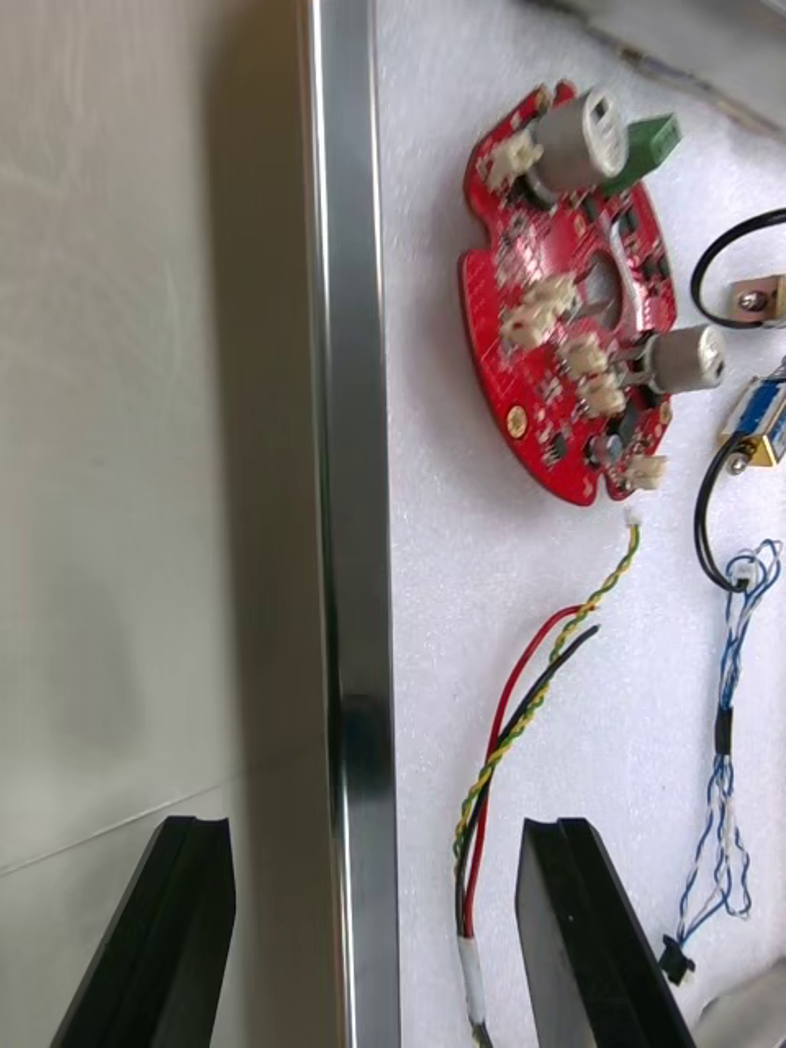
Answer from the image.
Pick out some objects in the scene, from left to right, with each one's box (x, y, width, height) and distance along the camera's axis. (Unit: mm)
red circuit board: [460, 82, 216, 424]; 149 mm
blue white twisted cable: [675, 540, 106, 410]; 253 mm

